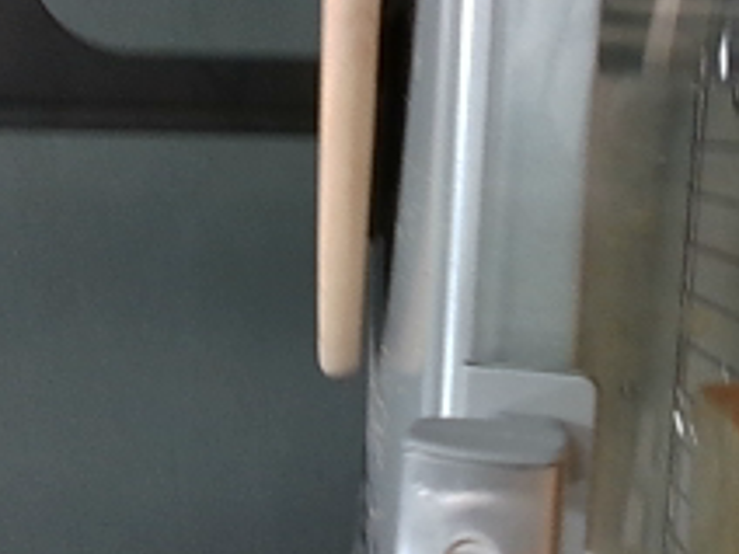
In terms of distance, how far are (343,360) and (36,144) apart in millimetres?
271

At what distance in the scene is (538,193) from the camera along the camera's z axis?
0.574 ft

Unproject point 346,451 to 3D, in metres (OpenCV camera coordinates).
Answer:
(-0.012, 0.093, 0.573)

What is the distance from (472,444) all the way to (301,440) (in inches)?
17.22

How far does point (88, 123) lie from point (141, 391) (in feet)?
0.704

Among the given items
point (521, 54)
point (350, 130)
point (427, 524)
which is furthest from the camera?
point (350, 130)

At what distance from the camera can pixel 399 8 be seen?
9.06 inches

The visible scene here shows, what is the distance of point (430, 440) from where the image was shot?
139 mm

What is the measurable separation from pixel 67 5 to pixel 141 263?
186 mm

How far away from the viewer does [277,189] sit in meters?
0.519

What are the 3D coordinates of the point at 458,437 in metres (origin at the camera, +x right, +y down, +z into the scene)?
(0.012, 0.021, 0.140)

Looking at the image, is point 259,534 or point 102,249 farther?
point 259,534

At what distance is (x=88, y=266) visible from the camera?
52.5 cm

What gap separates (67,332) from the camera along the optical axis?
0.537 metres

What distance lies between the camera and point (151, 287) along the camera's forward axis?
53.1 cm

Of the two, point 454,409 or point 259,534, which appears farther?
point 259,534

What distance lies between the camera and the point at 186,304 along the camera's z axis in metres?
0.536

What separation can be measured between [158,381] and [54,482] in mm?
78

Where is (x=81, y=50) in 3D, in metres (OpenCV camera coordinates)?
(-0.093, -0.074, 0.356)

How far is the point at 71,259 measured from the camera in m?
0.523

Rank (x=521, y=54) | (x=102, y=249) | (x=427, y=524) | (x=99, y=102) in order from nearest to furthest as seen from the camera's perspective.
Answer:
(x=427, y=524) < (x=521, y=54) < (x=99, y=102) < (x=102, y=249)
